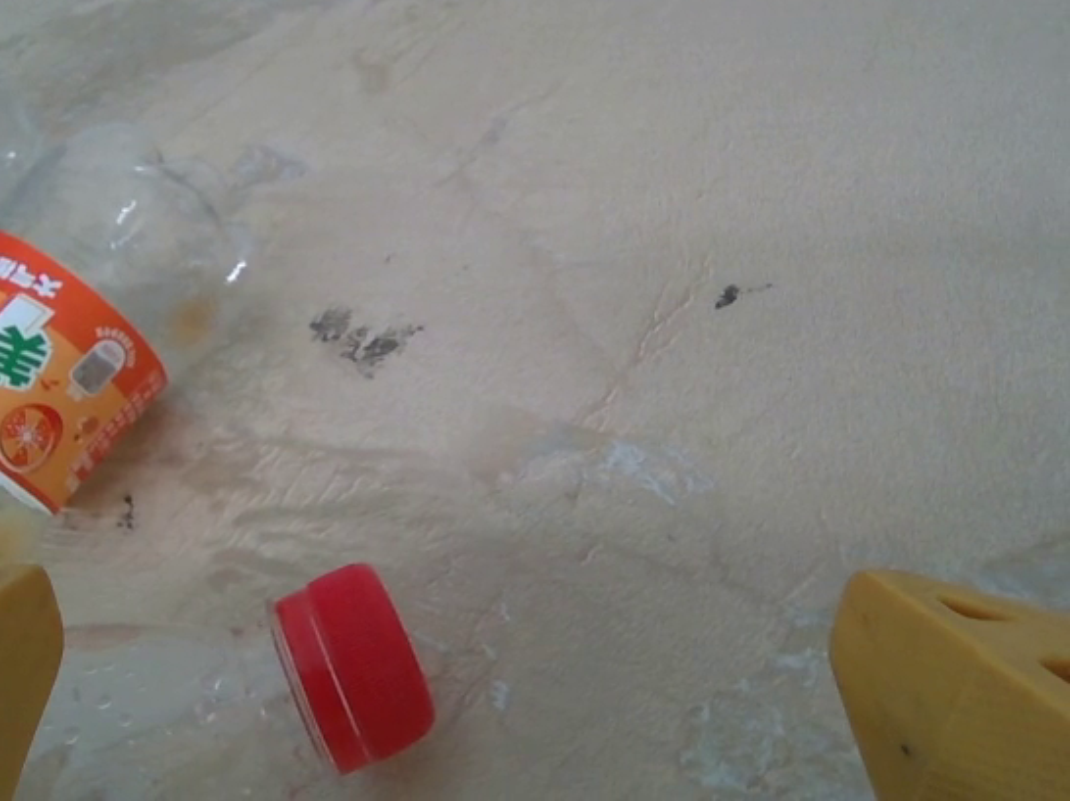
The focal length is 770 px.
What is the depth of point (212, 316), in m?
0.23
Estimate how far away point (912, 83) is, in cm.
23.7
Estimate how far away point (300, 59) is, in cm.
31.9
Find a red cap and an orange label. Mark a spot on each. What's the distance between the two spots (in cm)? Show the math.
Red cap: at (357, 682), depth ~ 12.3 cm
Orange label: at (4, 351), depth ~ 16.1 cm
Gap across the image ~ 9.4 cm
Depth gap = 16.1 - 12.3 = 3.8 cm
Straight-line distance = sqrt(gap across the image**2 + depth gap**2) = sqrt(9.4**2 + 3.8**2) = 10.1 cm
